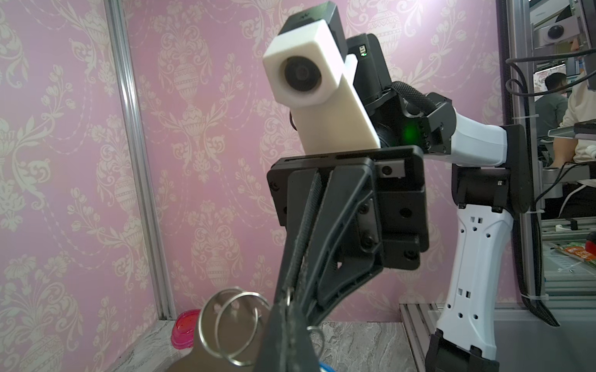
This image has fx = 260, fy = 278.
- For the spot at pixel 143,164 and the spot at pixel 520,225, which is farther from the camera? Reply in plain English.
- For the spot at pixel 143,164 versus the spot at pixel 520,225, the deeper object is the spot at pixel 143,164.
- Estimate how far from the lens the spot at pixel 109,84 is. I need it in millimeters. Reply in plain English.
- From the lens, the spot at pixel 109,84 is about 709 mm away.
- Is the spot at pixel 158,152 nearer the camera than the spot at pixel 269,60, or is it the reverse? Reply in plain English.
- Of the spot at pixel 158,152 and the spot at pixel 269,60, nearest the camera position is the spot at pixel 269,60.
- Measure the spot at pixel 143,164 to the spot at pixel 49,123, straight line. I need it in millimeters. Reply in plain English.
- The distance of the spot at pixel 143,164 from the spot at pixel 49,123 is about 252 mm.
